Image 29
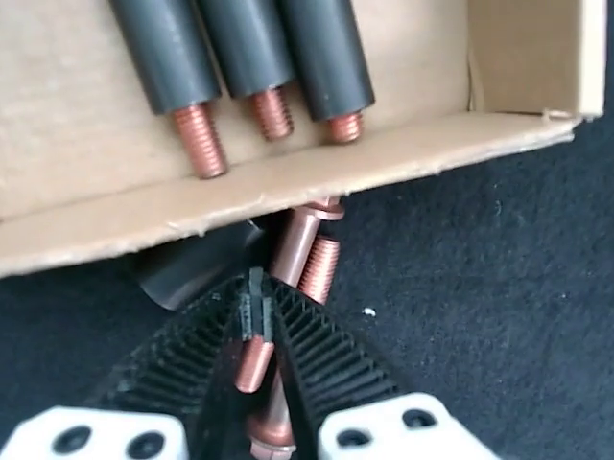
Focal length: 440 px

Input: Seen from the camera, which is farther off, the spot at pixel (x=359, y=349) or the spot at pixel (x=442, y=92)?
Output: the spot at pixel (x=442, y=92)
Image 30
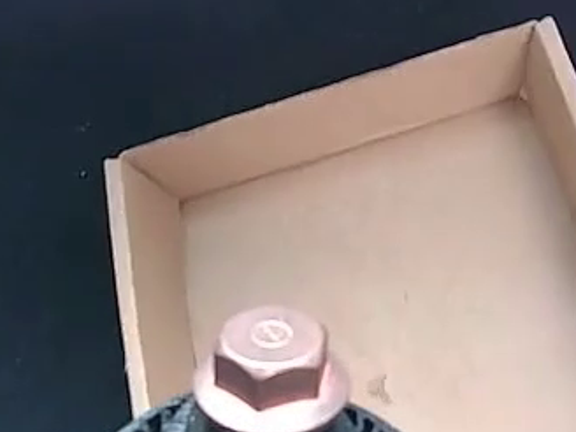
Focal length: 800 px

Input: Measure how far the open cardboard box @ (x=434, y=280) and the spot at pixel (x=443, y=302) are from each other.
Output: ~0.009 m
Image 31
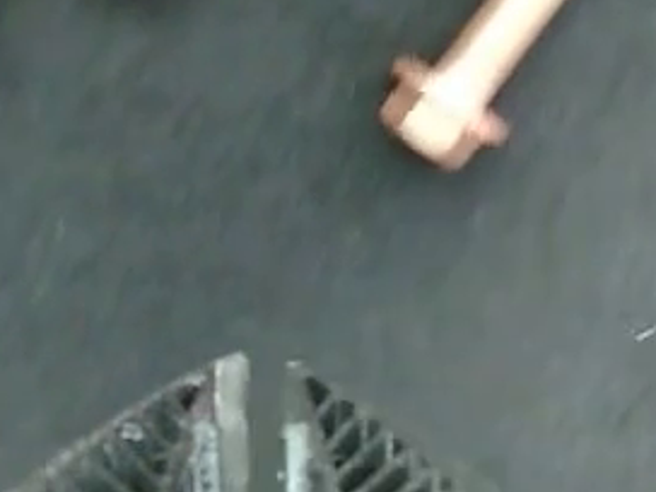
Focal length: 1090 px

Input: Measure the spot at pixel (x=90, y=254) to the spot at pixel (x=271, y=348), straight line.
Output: ~0.033 m
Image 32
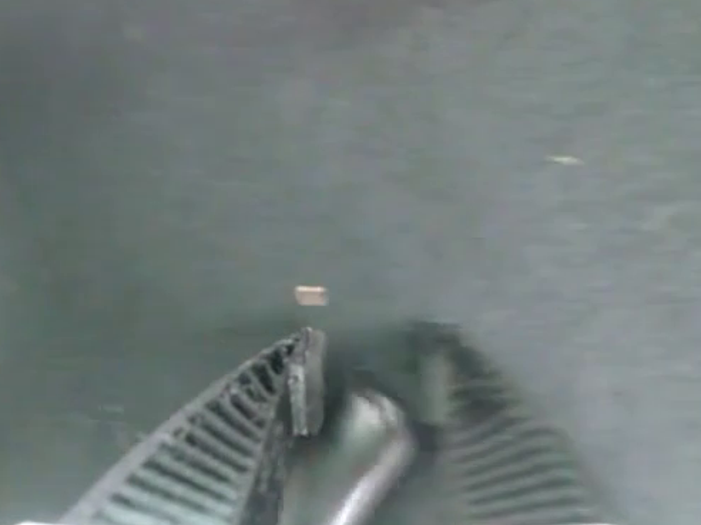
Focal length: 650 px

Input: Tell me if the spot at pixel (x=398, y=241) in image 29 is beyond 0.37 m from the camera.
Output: no
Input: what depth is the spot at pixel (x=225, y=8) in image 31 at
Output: ~0.158 m
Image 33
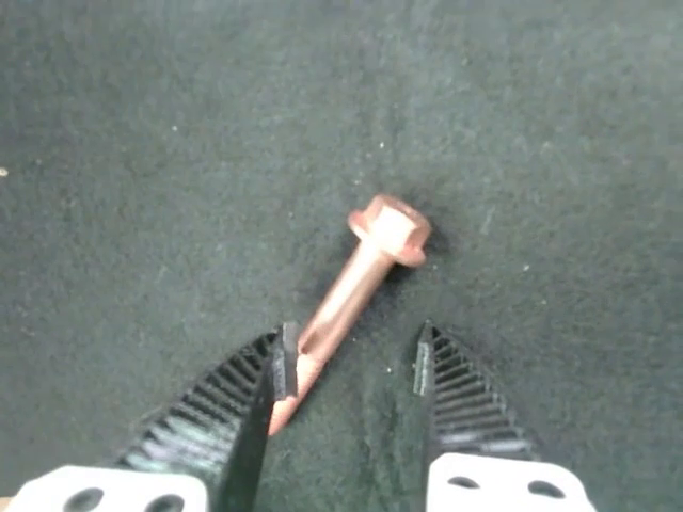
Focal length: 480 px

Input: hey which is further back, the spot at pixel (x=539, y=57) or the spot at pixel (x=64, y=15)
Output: the spot at pixel (x=64, y=15)
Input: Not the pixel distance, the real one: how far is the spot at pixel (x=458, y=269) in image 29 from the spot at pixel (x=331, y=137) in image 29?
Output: ~0.072 m
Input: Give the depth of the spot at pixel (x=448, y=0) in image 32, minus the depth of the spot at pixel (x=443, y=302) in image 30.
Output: -0.132 m
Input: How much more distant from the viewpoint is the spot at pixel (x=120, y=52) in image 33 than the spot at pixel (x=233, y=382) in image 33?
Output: ~0.098 m
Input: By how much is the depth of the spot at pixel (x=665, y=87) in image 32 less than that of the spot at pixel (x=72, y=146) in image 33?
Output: 0.096 m
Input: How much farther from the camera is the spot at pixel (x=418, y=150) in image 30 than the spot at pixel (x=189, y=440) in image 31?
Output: 0.172 m
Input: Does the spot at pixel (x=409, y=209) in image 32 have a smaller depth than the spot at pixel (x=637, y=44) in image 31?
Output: yes
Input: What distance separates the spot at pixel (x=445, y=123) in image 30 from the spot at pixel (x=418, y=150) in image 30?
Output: ~0.013 m
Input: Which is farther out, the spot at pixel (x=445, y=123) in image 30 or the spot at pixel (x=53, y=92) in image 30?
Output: the spot at pixel (x=53, y=92) in image 30
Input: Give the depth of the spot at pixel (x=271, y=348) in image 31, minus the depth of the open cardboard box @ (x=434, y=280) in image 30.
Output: -0.089 m
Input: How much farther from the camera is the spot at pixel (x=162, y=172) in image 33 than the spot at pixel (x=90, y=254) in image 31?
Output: 0.037 m
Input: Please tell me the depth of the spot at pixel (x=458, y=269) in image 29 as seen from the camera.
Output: ~0.164 m
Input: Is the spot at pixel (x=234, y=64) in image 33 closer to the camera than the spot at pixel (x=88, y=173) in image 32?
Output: no
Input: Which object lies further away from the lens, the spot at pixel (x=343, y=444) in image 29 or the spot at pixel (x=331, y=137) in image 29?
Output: the spot at pixel (x=331, y=137) in image 29
